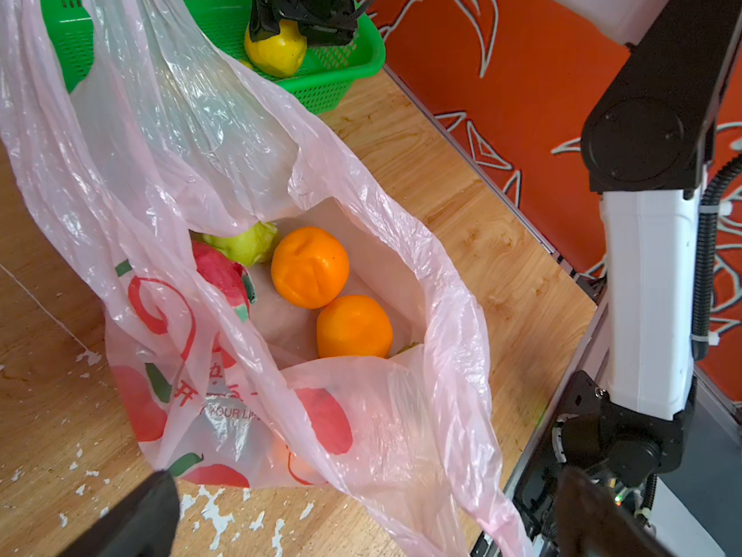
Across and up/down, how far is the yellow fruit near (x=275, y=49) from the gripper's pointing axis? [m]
Left by 0.093 m, up by 0.102 m
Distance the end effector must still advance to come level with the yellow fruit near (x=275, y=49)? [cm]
41.7 cm
